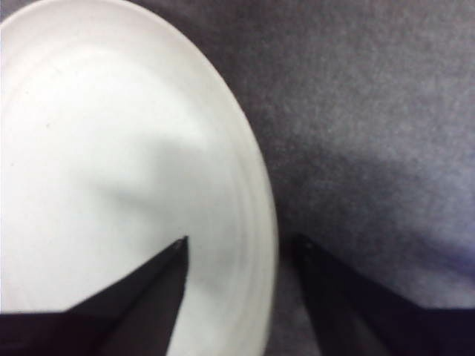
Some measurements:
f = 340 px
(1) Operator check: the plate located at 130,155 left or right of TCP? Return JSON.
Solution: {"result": "left"}
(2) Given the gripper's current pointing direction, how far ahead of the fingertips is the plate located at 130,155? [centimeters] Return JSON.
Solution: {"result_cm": 3.3}
